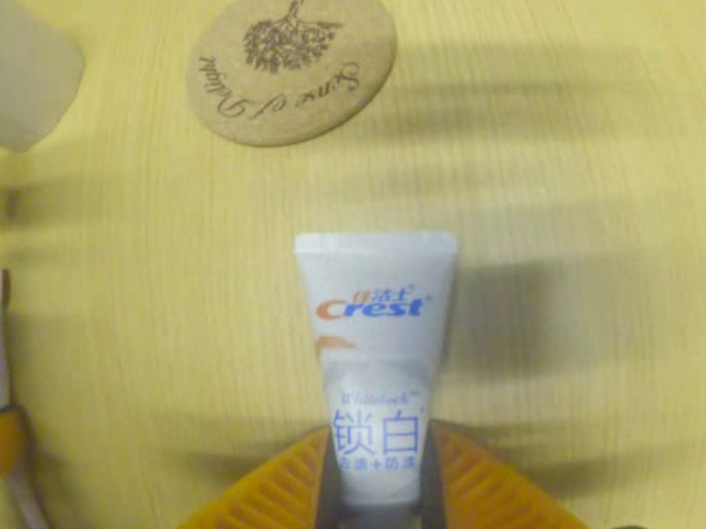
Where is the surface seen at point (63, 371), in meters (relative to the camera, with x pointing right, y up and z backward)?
(-0.133, -0.057, -0.173)

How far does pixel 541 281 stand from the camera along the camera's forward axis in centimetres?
14.4

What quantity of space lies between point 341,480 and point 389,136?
5.21 inches

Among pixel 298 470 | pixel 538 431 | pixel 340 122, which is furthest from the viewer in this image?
pixel 340 122

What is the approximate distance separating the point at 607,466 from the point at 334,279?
0.414ft

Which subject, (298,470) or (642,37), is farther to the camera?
(642,37)

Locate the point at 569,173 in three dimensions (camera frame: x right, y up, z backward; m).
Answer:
(0.077, 0.037, -0.146)

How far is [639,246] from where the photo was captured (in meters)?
0.14

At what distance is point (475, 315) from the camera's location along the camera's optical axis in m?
0.15

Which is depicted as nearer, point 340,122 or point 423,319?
point 423,319

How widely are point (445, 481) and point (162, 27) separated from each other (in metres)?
0.25

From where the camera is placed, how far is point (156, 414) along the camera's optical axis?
0.535 feet

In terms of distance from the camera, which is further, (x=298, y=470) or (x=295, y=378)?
(x=295, y=378)

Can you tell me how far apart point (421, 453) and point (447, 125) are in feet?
0.41

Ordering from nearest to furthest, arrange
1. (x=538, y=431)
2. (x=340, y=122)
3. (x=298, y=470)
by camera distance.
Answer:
(x=298, y=470), (x=538, y=431), (x=340, y=122)

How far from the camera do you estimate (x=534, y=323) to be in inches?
5.63

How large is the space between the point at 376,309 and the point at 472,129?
0.276 ft

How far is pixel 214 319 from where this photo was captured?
6.40 inches

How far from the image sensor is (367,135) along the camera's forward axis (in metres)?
0.16

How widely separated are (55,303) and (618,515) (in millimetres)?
260

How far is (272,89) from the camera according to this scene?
16.7cm

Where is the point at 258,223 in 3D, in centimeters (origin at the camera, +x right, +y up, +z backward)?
(-3.5, 1.7, -16.3)

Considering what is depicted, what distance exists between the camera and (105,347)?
17.0 cm
